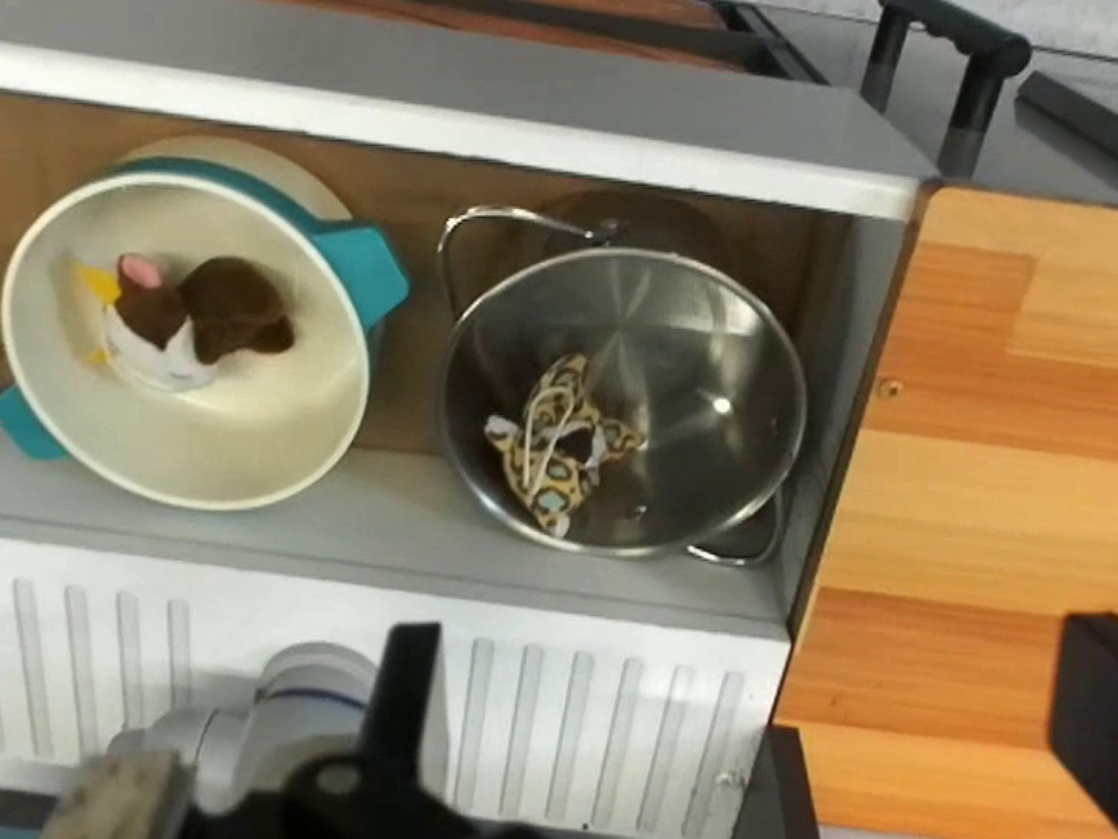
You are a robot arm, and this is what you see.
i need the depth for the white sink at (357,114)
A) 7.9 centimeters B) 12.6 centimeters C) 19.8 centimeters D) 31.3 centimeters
D) 31.3 centimeters
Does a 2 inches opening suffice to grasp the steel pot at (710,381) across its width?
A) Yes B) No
B) No
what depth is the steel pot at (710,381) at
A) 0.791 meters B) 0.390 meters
B) 0.390 meters
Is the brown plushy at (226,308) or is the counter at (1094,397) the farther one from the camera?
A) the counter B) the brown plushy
B) the brown plushy
